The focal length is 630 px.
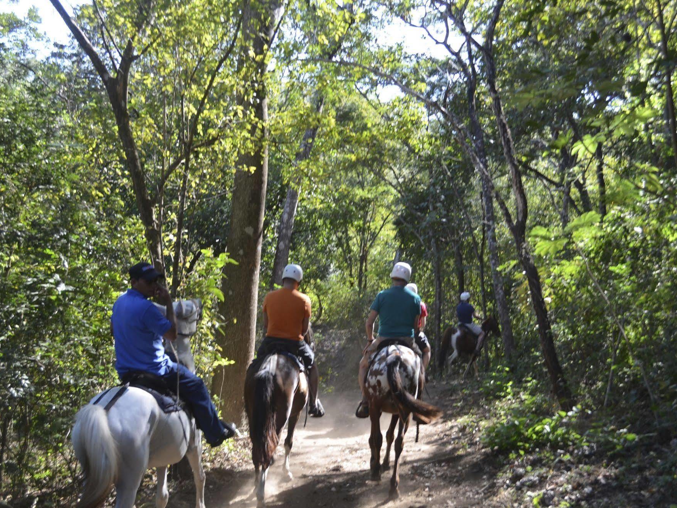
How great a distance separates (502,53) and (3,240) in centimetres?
1231

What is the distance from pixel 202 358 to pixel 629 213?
5788 millimetres

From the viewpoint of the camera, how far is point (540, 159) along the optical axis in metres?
20.6

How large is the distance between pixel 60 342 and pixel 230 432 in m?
1.87

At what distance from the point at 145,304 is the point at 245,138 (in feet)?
13.0

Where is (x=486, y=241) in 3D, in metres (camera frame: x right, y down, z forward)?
(5.02, -0.42, 21.42)

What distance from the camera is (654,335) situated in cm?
695

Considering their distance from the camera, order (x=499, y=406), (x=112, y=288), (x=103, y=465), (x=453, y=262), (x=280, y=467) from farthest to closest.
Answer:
(x=453, y=262)
(x=499, y=406)
(x=280, y=467)
(x=112, y=288)
(x=103, y=465)

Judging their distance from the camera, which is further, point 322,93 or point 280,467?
point 322,93

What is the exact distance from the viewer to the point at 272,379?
7.14 m

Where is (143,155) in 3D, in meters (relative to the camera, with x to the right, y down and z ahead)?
(-2.80, -1.42, 9.14)

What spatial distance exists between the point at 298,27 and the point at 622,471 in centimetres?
1139

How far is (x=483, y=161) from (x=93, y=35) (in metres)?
9.25

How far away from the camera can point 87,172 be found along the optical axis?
870 centimetres

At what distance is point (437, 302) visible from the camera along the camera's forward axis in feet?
67.9

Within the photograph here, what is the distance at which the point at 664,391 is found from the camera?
21.1 ft

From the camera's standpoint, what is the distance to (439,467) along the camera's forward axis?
845cm

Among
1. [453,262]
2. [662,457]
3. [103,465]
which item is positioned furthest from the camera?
[453,262]

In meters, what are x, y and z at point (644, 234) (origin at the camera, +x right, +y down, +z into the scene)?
(3.60, -0.23, 7.37)

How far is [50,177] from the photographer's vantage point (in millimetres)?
7066

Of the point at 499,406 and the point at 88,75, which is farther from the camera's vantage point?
the point at 88,75

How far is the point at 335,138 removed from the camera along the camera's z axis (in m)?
11.4

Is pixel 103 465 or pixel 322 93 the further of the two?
pixel 322 93
